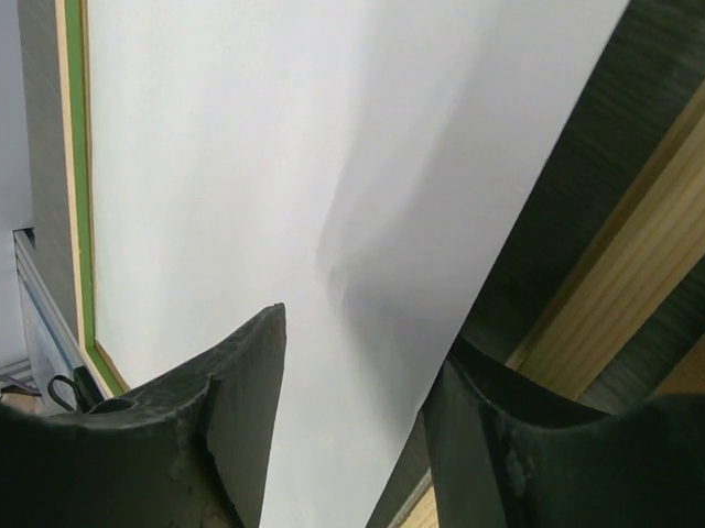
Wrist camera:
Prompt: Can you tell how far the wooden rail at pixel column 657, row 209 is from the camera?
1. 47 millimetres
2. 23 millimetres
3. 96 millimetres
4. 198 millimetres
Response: 3.

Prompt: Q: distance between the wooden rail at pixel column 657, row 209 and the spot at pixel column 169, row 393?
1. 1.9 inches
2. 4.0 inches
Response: 2.

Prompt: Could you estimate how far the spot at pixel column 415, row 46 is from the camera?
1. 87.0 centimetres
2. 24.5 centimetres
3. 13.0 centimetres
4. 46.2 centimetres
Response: 3.

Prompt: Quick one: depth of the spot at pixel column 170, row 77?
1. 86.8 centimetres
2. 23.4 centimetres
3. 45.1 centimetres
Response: 2.

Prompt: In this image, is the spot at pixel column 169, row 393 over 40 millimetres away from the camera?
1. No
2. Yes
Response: 2.

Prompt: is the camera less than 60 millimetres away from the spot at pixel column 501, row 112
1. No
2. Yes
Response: 1.

